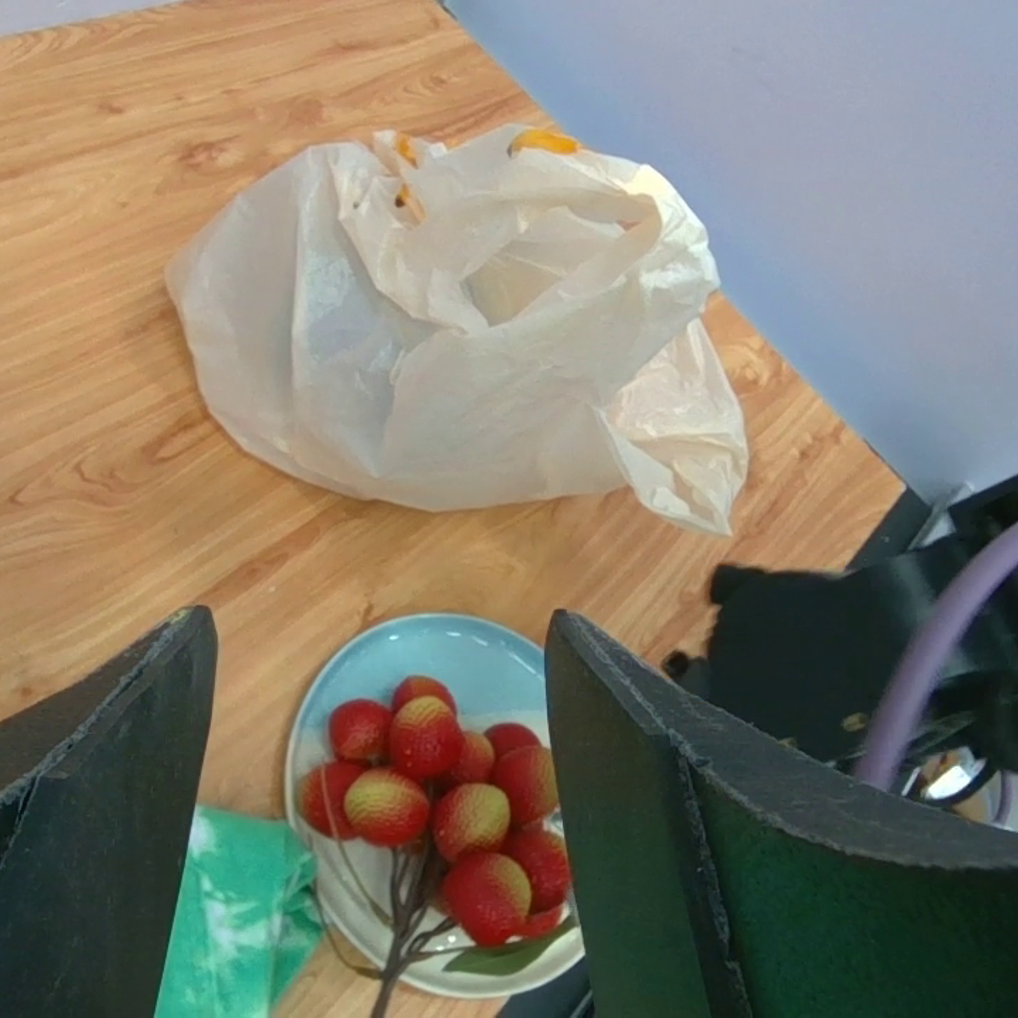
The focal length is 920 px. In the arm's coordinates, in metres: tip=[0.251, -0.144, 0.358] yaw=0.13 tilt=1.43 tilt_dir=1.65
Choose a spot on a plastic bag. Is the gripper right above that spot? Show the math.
Plastic bag: pixel (436, 294)
Spot straight below the gripper: (136, 921)
Error right in the image: about 0.071 m
Error up in the image: about 0.231 m
Image right, in the arm's axes = (cos(yaw), sin(yaw)) = (cos(0.13), sin(0.13)) = (0.992, 0.130)
Image up, in the arm's axes = (-sin(yaw), cos(yaw)) = (-0.130, 0.992)
Move = error right * image right + error up * image up = 0.071 * (0.992, 0.130) + 0.231 * (-0.130, 0.992) = (0.040, 0.238) m
Goal = tip + move = (0.251, -0.144) + (0.040, 0.238) = (0.291, 0.094) m
Length of the move = sqrt(0.040^2 + 0.238^2) = 0.241 m
Lined up (within 0.02 m)? 0.241 >= 0.02, so no
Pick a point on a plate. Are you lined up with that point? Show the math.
Plate: pixel (455, 648)
Spot straight below the gripper: (136, 921)
Error right in the image: about 0.166 m
Error up in the image: about 0.163 m
Image right, in the arm's axes = (cos(yaw), sin(yaw)) = (cos(0.13), sin(0.13)) = (0.992, 0.130)
Image up, in the arm's axes = (-sin(yaw), cos(yaw)) = (-0.130, 0.992)
Move = error right * image right + error up * image up = 0.166 * (0.992, 0.130) + 0.163 * (-0.130, 0.992) = (0.143, 0.183) m
Goal = tip + move = (0.251, -0.144) + (0.143, 0.183) = (0.394, 0.039) m
Length of the move = sqrt(0.143^2 + 0.183^2) = 0.232 m
Lined up (within 0.02 m)? 0.232 >= 0.02, so no
